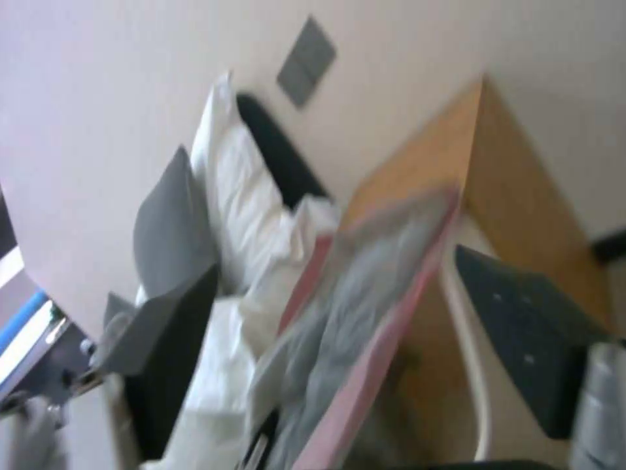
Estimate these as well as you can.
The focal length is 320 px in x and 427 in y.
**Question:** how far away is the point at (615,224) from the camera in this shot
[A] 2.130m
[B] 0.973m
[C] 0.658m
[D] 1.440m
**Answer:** C

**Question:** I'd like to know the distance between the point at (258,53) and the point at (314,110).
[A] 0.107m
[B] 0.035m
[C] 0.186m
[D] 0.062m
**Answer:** C

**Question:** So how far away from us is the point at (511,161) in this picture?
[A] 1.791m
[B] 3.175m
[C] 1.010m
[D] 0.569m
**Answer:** D

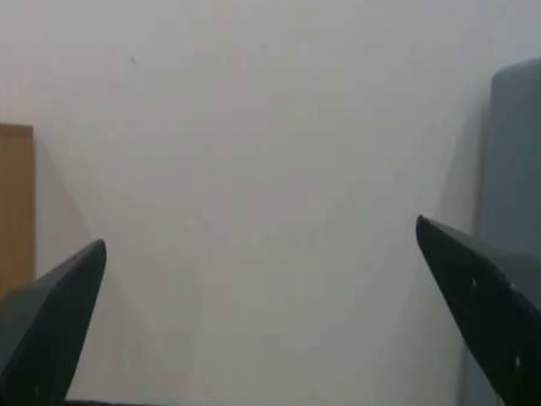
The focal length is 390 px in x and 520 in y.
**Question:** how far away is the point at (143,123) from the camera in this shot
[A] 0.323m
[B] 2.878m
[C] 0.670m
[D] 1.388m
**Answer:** C

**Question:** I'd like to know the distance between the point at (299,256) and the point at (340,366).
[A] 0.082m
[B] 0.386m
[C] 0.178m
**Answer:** C

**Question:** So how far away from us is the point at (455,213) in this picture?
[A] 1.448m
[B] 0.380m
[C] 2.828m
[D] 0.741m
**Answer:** D

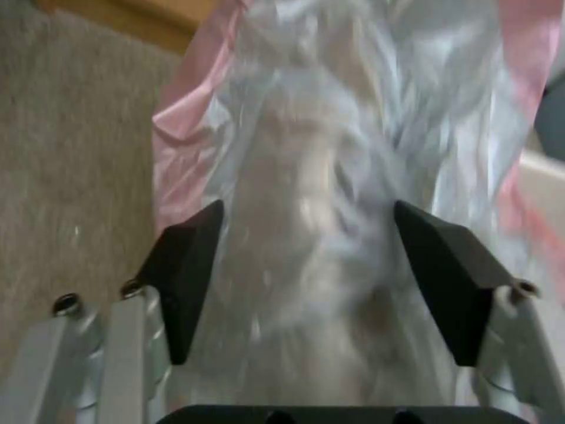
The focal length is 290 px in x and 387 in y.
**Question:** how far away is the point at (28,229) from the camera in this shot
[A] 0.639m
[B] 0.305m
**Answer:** B

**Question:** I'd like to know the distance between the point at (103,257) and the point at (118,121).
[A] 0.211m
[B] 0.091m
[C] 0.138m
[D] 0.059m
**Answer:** C

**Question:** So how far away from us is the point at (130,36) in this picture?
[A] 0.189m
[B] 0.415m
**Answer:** B

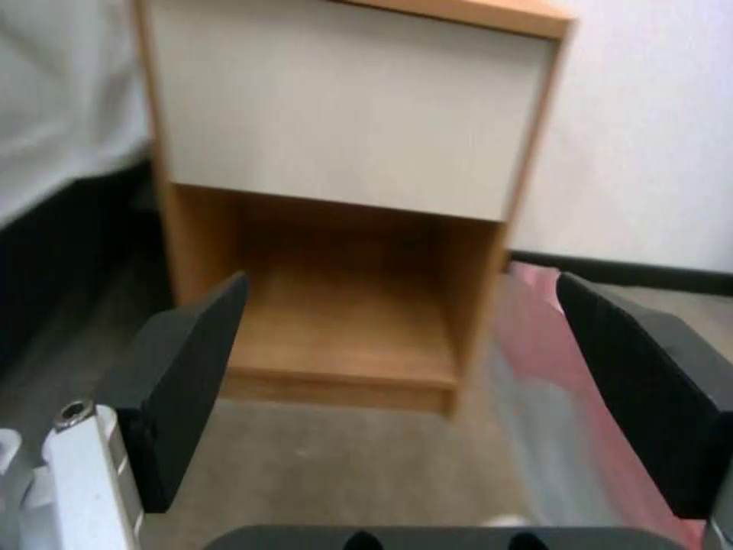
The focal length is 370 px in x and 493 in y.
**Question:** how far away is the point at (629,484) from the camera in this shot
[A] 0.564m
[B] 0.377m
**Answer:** A

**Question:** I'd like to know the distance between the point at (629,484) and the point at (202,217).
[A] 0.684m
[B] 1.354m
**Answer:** A

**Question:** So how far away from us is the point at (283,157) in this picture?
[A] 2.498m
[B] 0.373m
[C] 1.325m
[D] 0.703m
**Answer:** B

